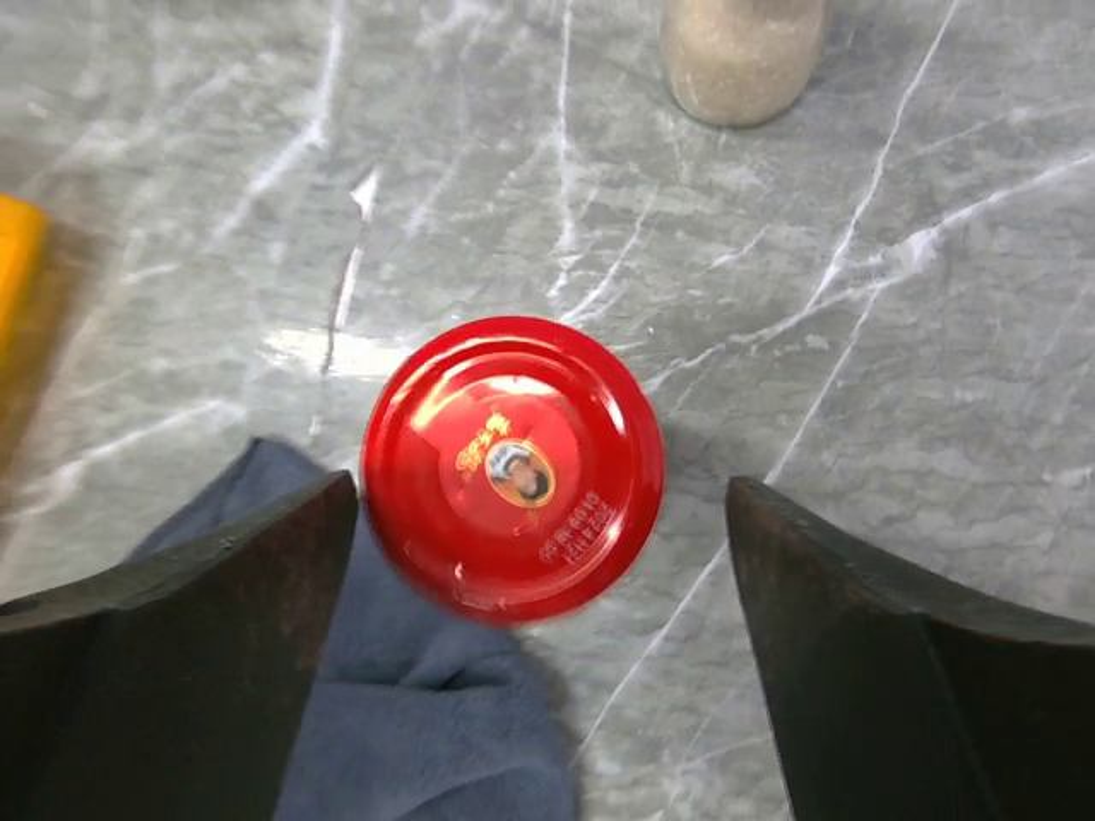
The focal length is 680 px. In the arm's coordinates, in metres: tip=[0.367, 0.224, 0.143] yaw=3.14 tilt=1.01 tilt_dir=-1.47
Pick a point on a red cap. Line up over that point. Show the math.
Red cap: at (514, 460)
Where the gripper would land: (536, 490)
Gap right in the image ≈ -0.003 m
Gap up in the image ≈ 0.006 m
Image right, in the arm's axes = (cos(yaw), sin(yaw)) = (cos(3.14), sin(3.14)) = (-1.000, 0.002)
Image up, in the arm's axes = (-sin(yaw), cos(yaw)) = (-0.002, -1.000)
Move = gap right × image right + gap up × image up = -0.003 × (-1.000, 0.002) + 0.006 × (-0.002, -1.000) = (0.003, -0.006) m
Target = tip + move = (0.367, 0.224) + (0.003, -0.006) = (0.370, 0.218) m
Distance to move = √(0.003² + (-0.006)²) = 0.007 m
Lined up already (within 0.02 m)? 0.007 < 0.02, so yes
